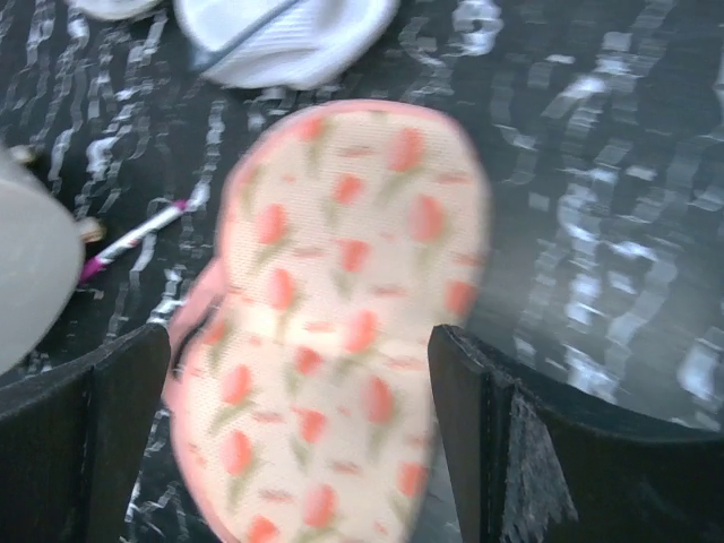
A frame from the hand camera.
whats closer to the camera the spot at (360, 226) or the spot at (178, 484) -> spot at (360, 226)
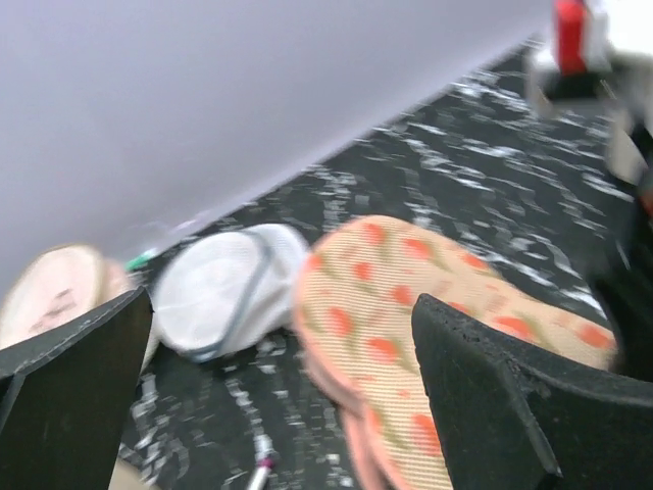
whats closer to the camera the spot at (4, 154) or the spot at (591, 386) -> spot at (591, 386)
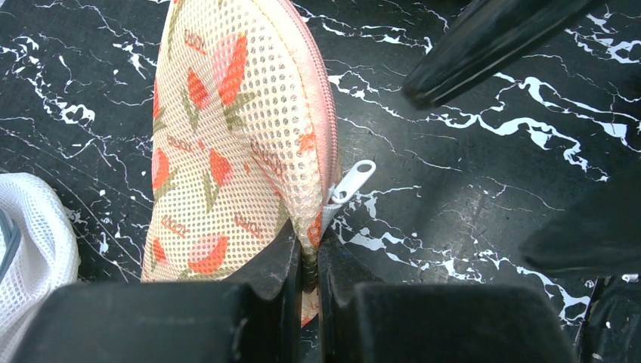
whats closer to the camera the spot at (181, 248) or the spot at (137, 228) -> spot at (181, 248)
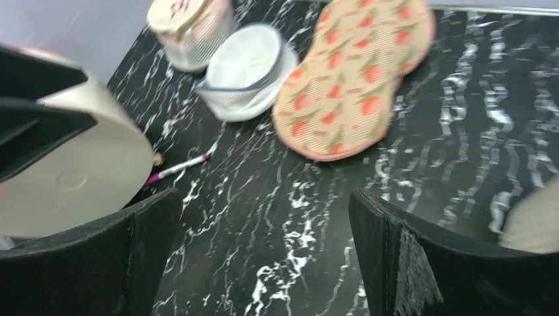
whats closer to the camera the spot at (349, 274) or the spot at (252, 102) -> spot at (349, 274)
